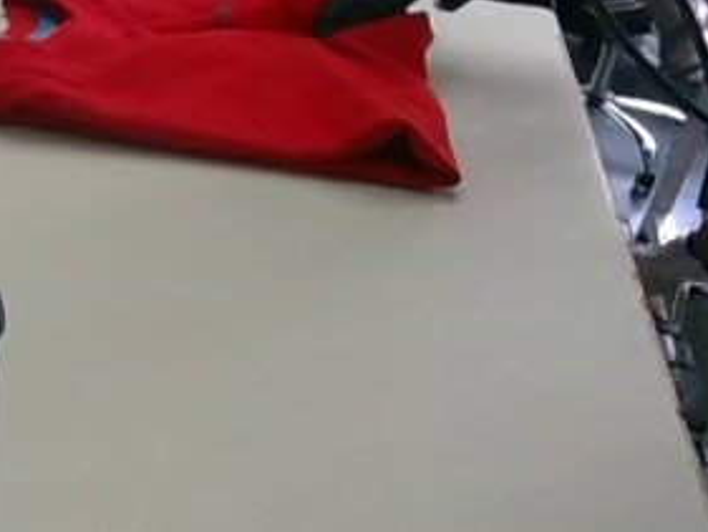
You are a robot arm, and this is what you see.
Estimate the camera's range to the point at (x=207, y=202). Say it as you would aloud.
Fifteen inches
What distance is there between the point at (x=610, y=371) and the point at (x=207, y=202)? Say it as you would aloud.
Six inches
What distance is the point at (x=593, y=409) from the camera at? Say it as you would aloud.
Thirteen inches
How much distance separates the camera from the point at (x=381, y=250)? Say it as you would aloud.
Fifteen inches
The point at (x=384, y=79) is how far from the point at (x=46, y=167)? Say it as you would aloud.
Seven inches
